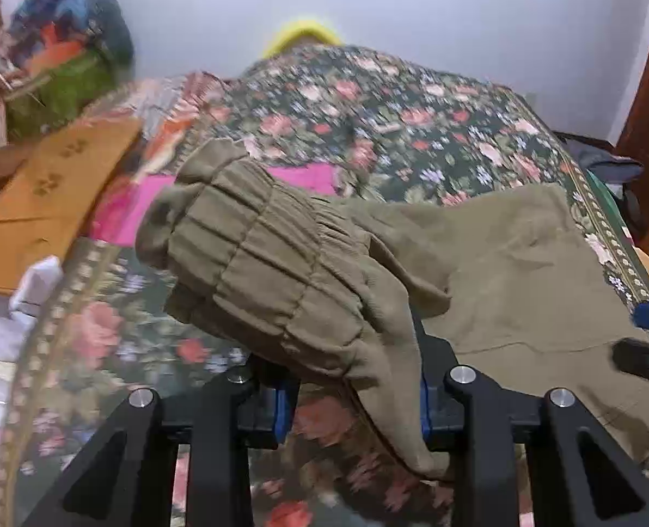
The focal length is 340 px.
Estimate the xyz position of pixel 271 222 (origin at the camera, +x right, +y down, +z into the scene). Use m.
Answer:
(-0.013, -0.010, 0.081)

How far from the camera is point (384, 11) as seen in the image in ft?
3.85

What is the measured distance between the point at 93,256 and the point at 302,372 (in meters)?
0.30

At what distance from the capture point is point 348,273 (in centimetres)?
8.8

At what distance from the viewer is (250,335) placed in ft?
0.26

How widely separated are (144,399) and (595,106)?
2.51 metres

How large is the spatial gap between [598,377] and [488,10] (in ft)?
5.64

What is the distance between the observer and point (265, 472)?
17.9 cm

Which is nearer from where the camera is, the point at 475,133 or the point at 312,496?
the point at 312,496

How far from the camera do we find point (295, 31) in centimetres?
122.3

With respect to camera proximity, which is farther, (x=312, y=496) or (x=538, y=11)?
(x=538, y=11)

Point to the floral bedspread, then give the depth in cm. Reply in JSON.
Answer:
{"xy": [405, 116], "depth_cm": 54.2}

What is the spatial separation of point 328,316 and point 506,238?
21.8 centimetres

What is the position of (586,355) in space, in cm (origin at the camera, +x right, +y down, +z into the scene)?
(17.0, 6.7, 16.5)

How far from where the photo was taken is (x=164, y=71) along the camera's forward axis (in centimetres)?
130.8

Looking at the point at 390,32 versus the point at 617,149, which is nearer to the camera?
the point at 390,32

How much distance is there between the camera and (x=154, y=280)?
0.28 meters

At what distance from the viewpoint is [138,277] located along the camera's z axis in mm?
275
